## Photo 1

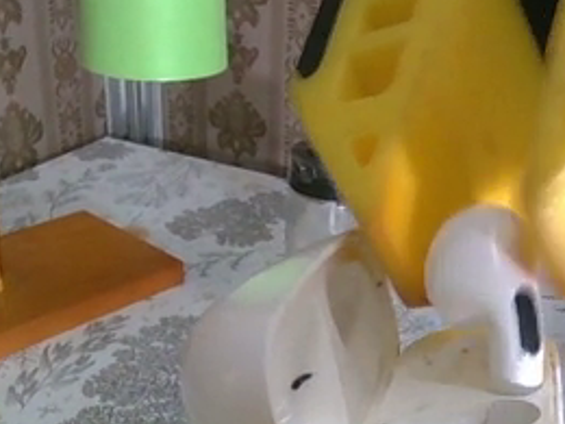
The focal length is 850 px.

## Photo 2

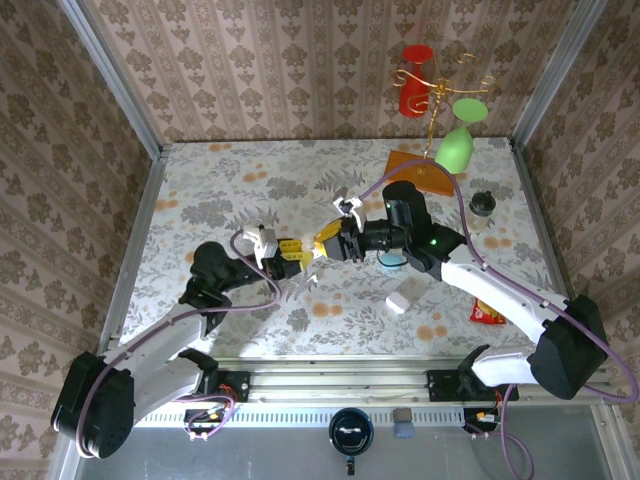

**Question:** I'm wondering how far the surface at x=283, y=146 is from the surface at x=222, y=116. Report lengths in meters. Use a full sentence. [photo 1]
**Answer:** distance from the surface at x=222, y=116 to the surface at x=283, y=146 is roughly 0.074 meters

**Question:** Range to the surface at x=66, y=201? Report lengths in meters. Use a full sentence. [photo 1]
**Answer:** The camera's distance to the surface at x=66, y=201 comes out to 0.773 meters.

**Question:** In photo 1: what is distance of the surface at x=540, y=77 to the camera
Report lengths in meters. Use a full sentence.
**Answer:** The camera's distance to the surface at x=540, y=77 comes out to 0.136 meters.

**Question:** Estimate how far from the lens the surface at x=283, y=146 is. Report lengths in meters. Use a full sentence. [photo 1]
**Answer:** The surface at x=283, y=146 appears at a camera distance of 0.894 meters.

